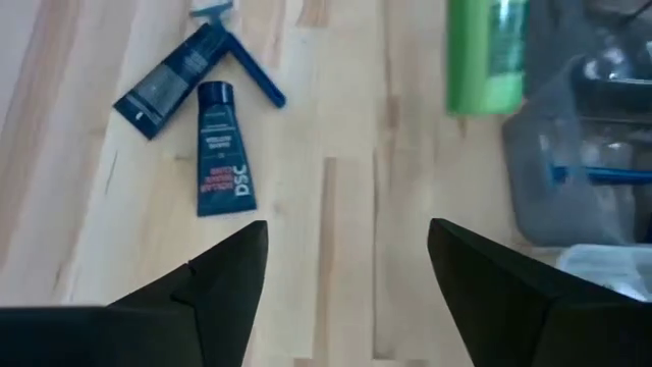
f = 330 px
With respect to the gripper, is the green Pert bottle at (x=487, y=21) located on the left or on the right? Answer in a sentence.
I'd say right.

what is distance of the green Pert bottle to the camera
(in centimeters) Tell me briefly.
14.3 cm.

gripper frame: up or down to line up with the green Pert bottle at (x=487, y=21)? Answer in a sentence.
Shift up.

